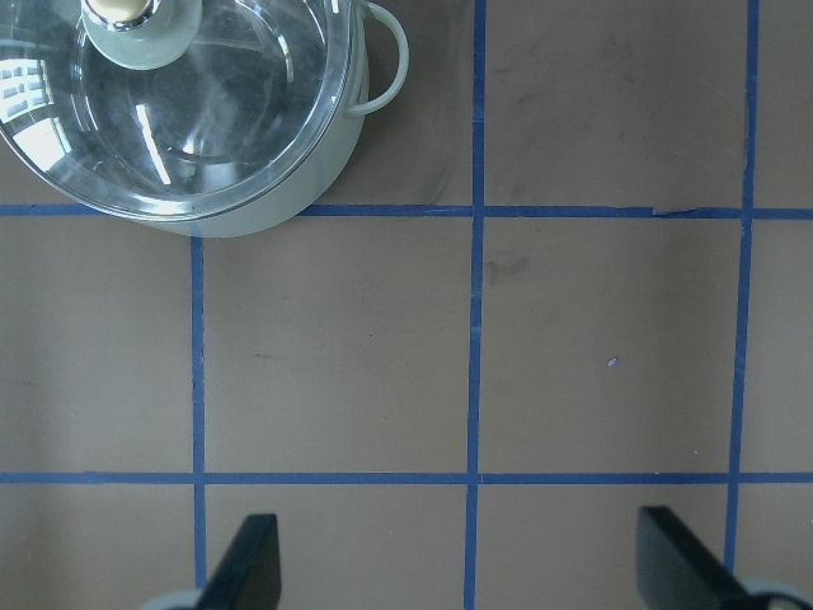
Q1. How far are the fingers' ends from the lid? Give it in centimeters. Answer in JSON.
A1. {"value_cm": 36.8}

